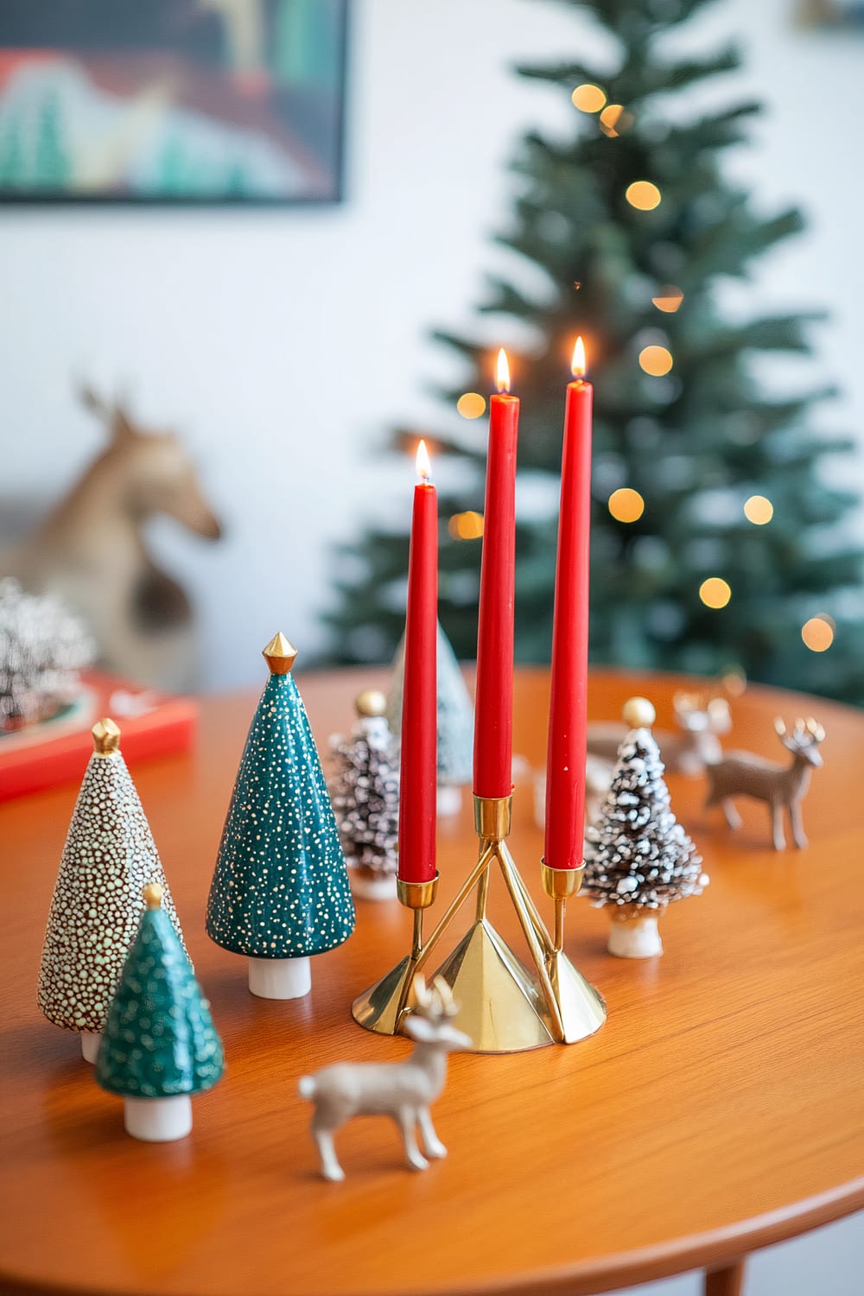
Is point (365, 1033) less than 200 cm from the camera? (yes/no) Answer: Yes.
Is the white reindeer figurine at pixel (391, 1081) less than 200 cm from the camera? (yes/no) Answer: Yes.
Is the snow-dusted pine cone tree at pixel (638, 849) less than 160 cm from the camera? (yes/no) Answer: Yes.
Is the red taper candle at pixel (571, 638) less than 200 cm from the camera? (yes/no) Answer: Yes.
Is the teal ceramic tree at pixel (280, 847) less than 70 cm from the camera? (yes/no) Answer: No.
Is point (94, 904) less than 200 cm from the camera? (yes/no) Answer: Yes.
